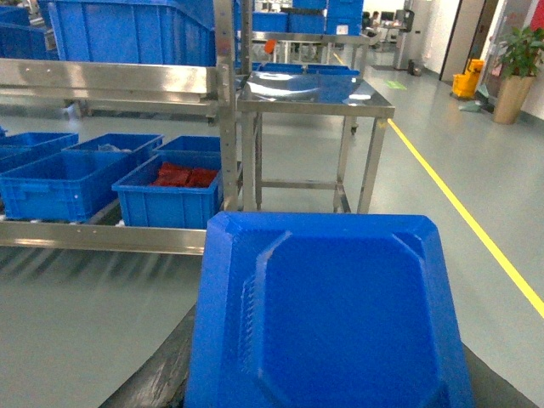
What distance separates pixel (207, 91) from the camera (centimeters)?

Roughly 99.0 cm

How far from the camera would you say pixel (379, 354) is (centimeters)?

Roughly 6.3 cm

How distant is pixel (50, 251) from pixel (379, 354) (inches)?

Roughly 79.4 in

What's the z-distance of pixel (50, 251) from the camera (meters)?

Roughly 1.704 m

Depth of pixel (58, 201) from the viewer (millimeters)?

Roughly 1266 mm

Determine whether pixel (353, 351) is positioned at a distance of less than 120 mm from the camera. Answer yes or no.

Yes

